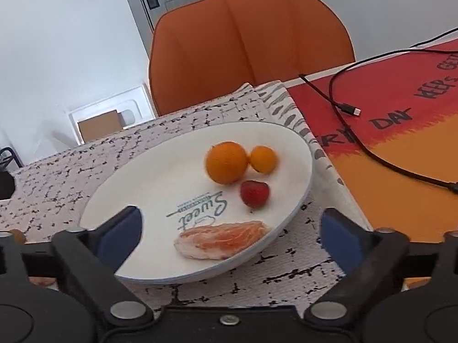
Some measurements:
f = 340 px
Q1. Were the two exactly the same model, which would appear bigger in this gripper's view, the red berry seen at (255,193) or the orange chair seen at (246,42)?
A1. The red berry

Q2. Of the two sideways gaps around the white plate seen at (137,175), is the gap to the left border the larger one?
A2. No

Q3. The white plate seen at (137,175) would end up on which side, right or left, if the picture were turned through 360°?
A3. Left

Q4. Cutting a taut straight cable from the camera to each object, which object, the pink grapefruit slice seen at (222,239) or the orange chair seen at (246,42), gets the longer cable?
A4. The orange chair

